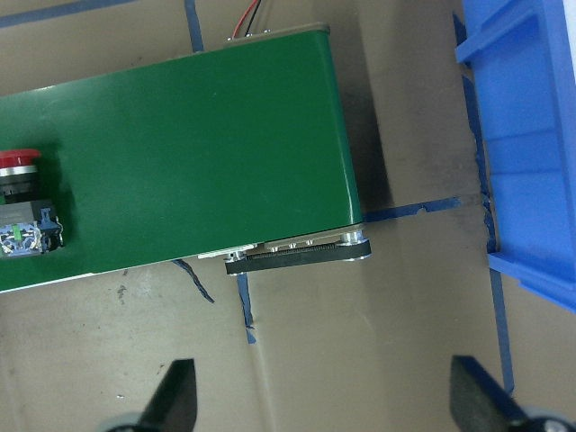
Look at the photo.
Determine the lateral and vertical displacement of the end effector required to align it with the red-capped button at pixel (13,157) in the gripper's frame.
a) right by 21.7 cm, down by 8.8 cm
b) left by 21.7 cm, up by 8.8 cm
c) left by 21.7 cm, down by 8.8 cm
d) right by 21.7 cm, up by 8.8 cm
Answer: b
How far forward until the jaws are level with the red-capped button at pixel (13,157)?
a) 33.9 cm
b) 50.0 cm
c) 15.6 cm
d) 23.0 cm
Answer: c
